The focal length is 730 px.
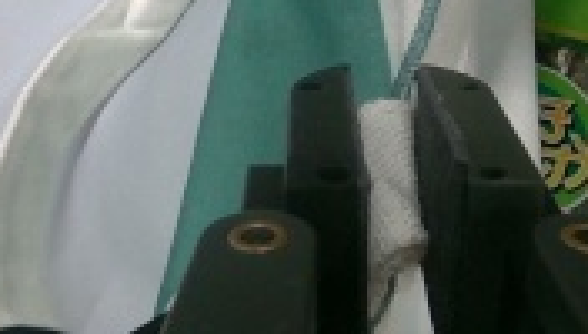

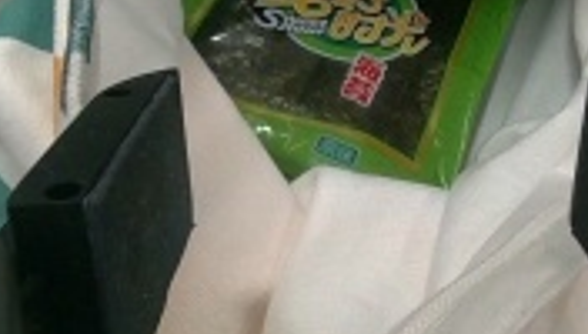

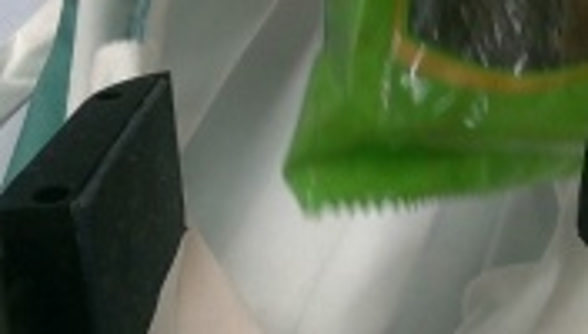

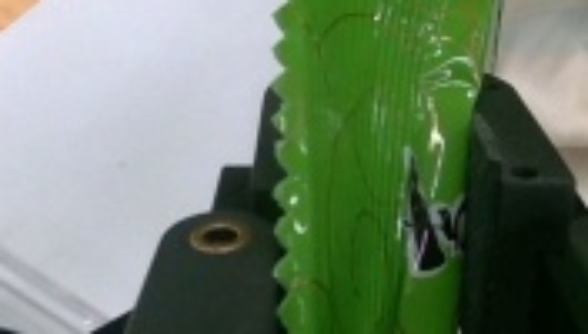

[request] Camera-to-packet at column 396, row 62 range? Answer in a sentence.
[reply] Its depth is about 3.4 in.
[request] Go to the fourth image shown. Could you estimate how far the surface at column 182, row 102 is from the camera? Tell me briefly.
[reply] Estimated at 18.3 in.
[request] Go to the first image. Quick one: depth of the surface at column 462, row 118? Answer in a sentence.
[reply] I'd say 3.8 in.
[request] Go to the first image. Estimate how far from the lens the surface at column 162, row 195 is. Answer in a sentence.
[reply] The depth is 9.1 in.
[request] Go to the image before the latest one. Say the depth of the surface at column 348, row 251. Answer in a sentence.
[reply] Its depth is about 10.7 in.
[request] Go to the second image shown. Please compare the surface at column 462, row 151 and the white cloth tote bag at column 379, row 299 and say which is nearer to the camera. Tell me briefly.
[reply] the white cloth tote bag at column 379, row 299
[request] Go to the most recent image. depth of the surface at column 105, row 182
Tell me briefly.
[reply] About 16.7 in from the camera.
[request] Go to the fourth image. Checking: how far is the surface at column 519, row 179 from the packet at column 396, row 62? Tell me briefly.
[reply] ~0.8 in
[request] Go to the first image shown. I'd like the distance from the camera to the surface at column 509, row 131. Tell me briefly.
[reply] About 3.6 in.
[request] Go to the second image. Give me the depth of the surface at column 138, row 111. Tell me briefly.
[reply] Close to 3.7 in.
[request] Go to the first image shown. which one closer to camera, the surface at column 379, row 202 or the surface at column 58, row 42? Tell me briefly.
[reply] The surface at column 379, row 202, it seems.
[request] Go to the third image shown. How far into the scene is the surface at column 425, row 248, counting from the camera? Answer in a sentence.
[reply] It's roughly 10.9 in from the lens.
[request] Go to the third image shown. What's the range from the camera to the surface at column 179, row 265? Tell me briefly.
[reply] Maybe 8.7 in.
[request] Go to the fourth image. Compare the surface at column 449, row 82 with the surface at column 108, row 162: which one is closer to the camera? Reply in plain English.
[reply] The surface at column 449, row 82, by the look of it.
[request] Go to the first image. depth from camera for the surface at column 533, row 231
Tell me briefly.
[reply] Roughly 3.0 in from the viewpoint.
